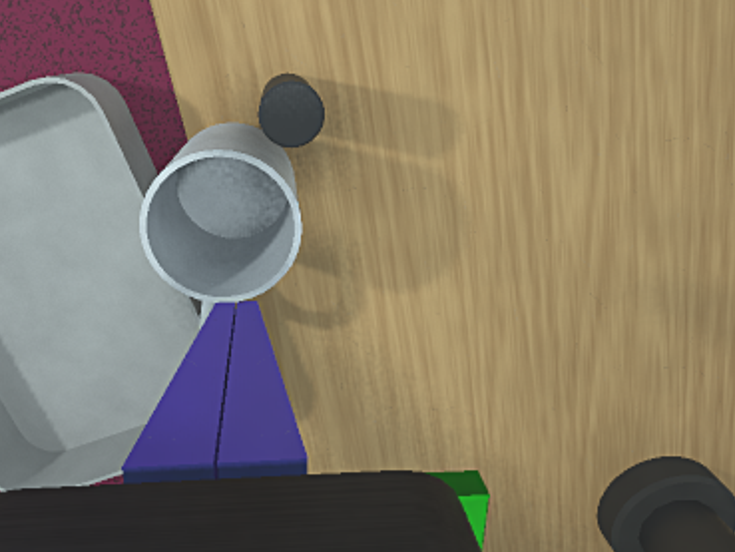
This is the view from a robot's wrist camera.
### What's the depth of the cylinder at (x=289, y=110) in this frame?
It's about 9.2 inches away.

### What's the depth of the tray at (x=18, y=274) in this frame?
It's about 12.1 inches away.

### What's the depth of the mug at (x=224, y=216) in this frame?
It's about 12.3 inches away.

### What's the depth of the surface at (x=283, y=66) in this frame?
It's about 11.3 inches away.

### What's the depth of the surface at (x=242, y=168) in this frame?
It's about 11.9 inches away.

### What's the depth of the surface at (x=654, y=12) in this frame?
It's about 12.3 inches away.

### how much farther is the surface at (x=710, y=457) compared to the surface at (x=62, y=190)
About 6.3 inches.

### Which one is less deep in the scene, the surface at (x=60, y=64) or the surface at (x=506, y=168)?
The surface at (x=60, y=64) sits closer.

